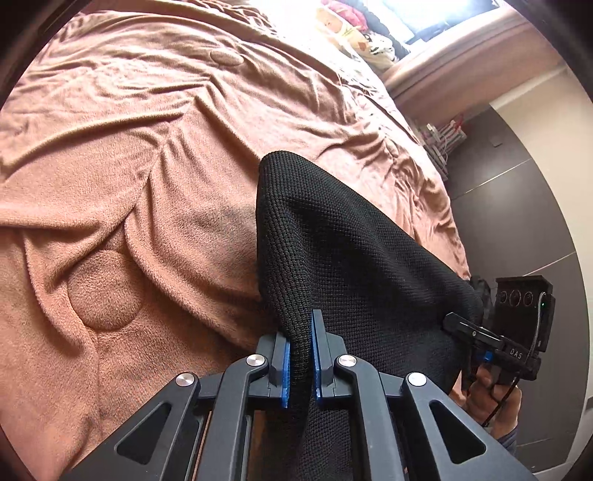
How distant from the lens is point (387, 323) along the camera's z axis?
6.19 inches

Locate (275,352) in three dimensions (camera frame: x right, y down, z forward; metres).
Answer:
(-0.008, 0.037, 0.082)

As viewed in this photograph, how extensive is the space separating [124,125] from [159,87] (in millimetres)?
82

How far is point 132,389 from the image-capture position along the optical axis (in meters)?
0.092

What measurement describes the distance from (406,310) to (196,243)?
17.1cm

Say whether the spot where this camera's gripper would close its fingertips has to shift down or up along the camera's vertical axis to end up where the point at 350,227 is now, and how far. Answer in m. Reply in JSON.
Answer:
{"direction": "up", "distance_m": 0.053}

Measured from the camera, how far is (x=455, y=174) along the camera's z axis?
53.85 inches

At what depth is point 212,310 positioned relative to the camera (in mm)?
142

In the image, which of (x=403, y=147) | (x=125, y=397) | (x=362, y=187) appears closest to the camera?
(x=125, y=397)

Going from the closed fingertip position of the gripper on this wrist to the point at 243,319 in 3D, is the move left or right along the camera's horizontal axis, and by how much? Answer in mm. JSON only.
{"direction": "left", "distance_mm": 38}

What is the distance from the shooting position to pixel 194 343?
12.8 cm

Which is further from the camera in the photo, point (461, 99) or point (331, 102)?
point (461, 99)

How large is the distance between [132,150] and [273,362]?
195mm

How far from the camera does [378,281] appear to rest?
6.10 inches

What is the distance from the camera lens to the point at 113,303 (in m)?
0.103

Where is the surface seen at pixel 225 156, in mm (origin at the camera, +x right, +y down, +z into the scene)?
(-71, -96, 198)

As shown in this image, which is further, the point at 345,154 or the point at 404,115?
the point at 404,115

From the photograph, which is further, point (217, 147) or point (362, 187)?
point (362, 187)

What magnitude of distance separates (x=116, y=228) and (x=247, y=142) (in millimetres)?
151

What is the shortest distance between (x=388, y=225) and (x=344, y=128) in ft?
0.888

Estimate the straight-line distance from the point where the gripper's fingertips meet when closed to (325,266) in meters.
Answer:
0.035

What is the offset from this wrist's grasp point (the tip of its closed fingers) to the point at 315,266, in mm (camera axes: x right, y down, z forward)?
(11, -28, 6)

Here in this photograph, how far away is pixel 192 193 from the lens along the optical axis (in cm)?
16.4

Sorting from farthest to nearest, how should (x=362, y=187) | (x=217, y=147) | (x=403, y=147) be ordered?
(x=403, y=147)
(x=362, y=187)
(x=217, y=147)

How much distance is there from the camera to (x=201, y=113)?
0.199m

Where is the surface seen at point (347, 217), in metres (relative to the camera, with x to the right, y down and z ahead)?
(0.033, -0.026, 0.148)
